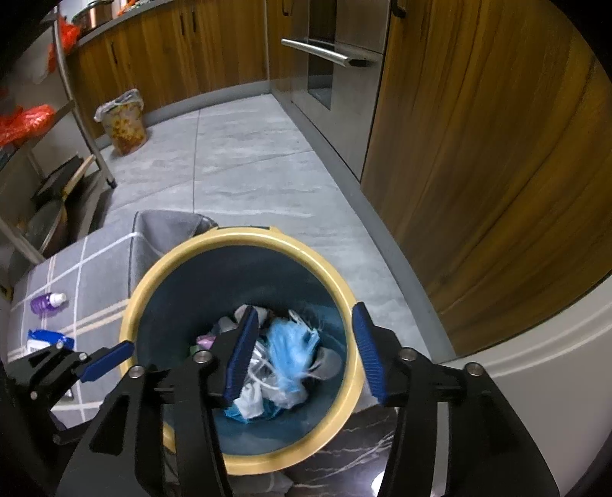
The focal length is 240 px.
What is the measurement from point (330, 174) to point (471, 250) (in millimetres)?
547

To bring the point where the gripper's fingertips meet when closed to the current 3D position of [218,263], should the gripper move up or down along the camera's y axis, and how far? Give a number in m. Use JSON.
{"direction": "up", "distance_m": 0.023}

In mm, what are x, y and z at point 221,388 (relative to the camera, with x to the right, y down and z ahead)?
(-27, 44, 63)

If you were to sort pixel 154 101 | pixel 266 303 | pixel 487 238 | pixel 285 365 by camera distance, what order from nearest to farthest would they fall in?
pixel 487 238 → pixel 285 365 → pixel 266 303 → pixel 154 101

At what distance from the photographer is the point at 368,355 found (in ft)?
0.287

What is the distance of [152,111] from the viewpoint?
974mm

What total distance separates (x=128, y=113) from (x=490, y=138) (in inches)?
51.48

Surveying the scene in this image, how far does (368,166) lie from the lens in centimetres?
47.6

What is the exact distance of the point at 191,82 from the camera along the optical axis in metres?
0.940

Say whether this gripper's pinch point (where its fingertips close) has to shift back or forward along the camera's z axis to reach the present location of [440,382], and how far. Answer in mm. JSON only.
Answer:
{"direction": "back", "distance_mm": 65}

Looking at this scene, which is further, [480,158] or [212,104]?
[212,104]

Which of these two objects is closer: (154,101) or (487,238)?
(487,238)

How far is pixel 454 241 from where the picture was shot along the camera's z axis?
0.974 feet

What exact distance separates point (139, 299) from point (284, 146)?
2.540 ft

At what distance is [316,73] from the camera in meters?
0.543

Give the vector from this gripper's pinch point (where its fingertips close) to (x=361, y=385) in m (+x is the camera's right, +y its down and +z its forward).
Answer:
(0.046, 0.077, 0.046)

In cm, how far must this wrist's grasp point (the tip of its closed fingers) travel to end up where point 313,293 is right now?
14.6

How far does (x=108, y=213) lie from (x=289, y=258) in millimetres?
844

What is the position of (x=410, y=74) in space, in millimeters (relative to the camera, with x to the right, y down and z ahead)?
(157, -269, 253)

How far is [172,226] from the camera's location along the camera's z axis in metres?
0.376

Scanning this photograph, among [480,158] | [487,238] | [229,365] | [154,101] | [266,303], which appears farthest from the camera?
[154,101]

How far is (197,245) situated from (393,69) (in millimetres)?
398

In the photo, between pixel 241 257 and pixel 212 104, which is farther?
pixel 212 104

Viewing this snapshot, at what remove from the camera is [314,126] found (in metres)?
0.725

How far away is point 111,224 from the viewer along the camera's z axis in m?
0.312

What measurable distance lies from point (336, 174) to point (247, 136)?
0.469m

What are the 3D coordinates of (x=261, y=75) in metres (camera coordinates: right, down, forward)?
(-0.265, -1.035, 1.073)
